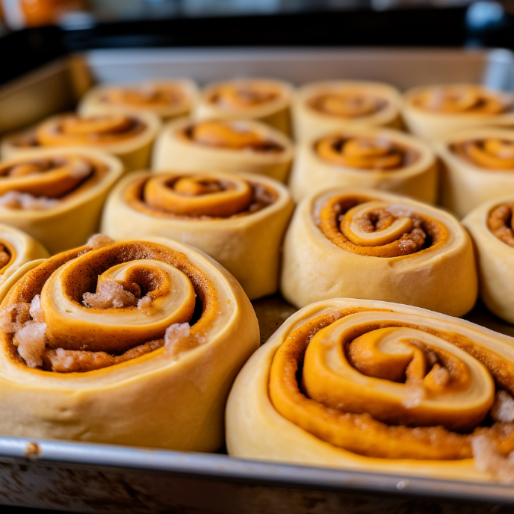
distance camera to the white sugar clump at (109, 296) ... 9 inches.
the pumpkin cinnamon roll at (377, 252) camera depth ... 10 inches.
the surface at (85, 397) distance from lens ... 8 inches.
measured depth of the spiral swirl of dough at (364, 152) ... 13 inches.
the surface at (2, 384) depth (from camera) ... 8 inches.
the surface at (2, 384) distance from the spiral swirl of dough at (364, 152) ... 7 inches.
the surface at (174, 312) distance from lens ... 9 inches.
